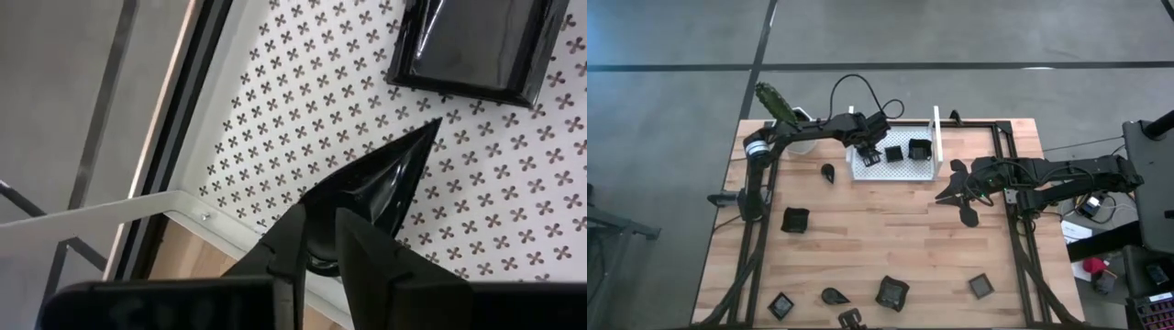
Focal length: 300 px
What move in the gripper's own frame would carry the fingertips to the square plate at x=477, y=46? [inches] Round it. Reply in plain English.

3 inches to the right, 2 inches up and 2 inches forward in the gripper frame.

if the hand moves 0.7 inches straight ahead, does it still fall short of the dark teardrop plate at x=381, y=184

Yes

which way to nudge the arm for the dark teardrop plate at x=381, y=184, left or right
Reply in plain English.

Pretty sure it's right.

